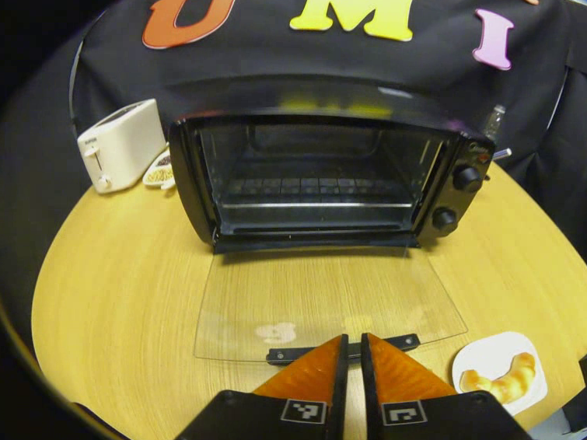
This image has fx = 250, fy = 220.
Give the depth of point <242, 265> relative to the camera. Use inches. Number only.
12
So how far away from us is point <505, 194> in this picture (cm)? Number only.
42
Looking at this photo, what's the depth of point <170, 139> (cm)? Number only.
20
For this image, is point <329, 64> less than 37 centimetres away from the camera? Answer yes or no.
no
